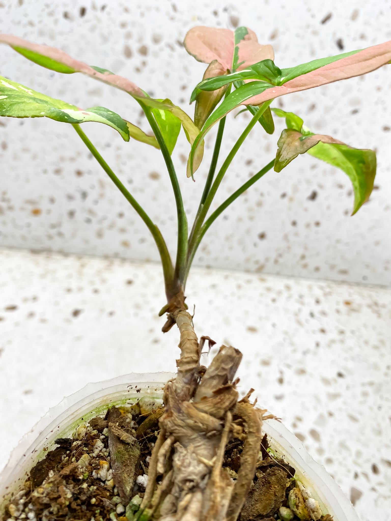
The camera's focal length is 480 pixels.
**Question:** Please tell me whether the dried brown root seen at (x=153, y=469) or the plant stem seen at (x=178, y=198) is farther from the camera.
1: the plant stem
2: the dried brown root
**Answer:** 1

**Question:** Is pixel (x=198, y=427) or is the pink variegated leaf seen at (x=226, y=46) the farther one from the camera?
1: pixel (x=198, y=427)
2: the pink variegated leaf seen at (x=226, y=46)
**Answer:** 2

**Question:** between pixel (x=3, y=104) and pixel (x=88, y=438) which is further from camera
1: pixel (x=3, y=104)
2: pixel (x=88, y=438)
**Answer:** 2

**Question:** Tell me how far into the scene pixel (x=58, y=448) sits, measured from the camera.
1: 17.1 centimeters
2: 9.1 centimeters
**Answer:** 1

